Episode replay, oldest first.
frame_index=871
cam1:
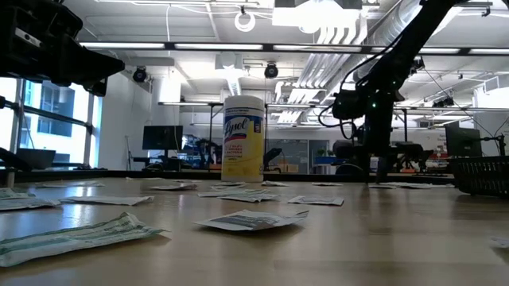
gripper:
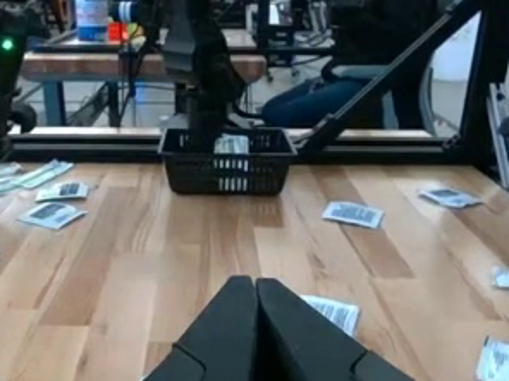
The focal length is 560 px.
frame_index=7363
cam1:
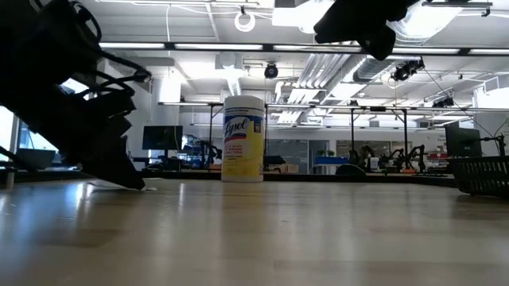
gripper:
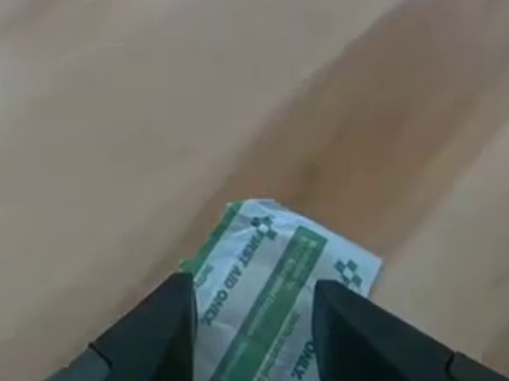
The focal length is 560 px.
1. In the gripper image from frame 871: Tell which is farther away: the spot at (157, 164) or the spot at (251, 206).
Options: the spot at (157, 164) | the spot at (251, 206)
the spot at (157, 164)
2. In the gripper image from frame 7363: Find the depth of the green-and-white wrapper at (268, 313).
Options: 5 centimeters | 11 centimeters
11 centimeters
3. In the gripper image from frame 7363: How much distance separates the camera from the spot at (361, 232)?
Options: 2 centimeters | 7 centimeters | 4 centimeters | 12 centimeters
12 centimeters
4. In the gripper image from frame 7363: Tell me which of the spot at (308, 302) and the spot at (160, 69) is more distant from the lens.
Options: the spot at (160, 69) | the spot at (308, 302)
the spot at (160, 69)
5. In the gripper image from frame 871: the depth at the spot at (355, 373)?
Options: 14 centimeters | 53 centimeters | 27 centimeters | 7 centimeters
7 centimeters
